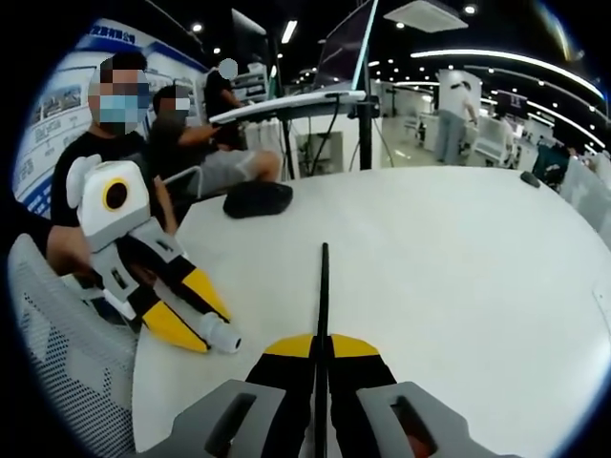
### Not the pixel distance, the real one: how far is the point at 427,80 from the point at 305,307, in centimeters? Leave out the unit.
595.9

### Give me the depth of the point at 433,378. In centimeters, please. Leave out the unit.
8.7

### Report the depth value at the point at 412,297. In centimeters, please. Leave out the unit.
14.1

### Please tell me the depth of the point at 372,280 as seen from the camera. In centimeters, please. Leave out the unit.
16.0

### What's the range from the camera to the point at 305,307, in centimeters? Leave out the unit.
14.5

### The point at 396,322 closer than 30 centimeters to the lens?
Yes.

